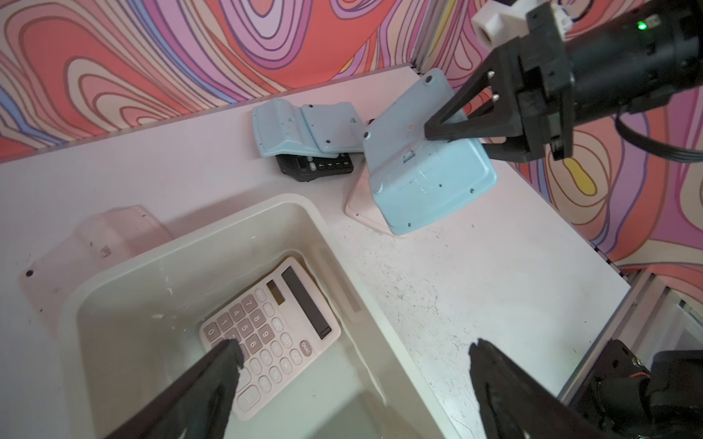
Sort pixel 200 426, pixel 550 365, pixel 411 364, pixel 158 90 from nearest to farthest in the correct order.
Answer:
pixel 200 426 → pixel 411 364 → pixel 550 365 → pixel 158 90

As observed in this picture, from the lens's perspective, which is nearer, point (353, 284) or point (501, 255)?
point (353, 284)

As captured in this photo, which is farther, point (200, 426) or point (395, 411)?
point (395, 411)

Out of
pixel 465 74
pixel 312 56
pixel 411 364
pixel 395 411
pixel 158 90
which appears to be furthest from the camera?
pixel 465 74

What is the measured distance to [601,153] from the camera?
0.493 m

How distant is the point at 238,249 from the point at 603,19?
68.1 centimetres

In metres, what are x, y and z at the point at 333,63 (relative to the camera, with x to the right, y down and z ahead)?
(-0.050, -0.359, 0.621)

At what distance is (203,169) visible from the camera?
1.405 ft

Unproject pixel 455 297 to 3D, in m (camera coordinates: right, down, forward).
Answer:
(0.165, 0.123, 0.396)

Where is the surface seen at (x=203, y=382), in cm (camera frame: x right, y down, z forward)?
(-4.8, 5.0, 7.9)

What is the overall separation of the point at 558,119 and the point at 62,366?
384 millimetres

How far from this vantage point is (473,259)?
436 millimetres

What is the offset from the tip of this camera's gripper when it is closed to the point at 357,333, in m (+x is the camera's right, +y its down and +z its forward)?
(0.004, 0.073, 0.180)

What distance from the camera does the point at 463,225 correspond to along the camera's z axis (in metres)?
0.468

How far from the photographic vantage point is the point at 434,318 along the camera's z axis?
37.4 centimetres

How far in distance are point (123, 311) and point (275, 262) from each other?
15.4 cm

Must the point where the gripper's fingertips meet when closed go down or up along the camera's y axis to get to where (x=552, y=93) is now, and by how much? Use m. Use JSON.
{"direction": "up", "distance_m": 0.123}

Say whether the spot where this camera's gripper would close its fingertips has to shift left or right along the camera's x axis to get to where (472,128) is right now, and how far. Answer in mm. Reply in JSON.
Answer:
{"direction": "right", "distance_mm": 98}

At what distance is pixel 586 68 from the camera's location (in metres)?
0.160

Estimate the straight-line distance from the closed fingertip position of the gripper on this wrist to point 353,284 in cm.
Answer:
13.7

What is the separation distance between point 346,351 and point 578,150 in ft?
1.979

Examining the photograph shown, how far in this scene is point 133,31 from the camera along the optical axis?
37.8 cm

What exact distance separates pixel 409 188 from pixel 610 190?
532 mm

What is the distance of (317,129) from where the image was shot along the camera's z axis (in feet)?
1.474

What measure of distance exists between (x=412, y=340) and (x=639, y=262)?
536 millimetres

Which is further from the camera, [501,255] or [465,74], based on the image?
[465,74]

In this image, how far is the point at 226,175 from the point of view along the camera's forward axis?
1.413 ft
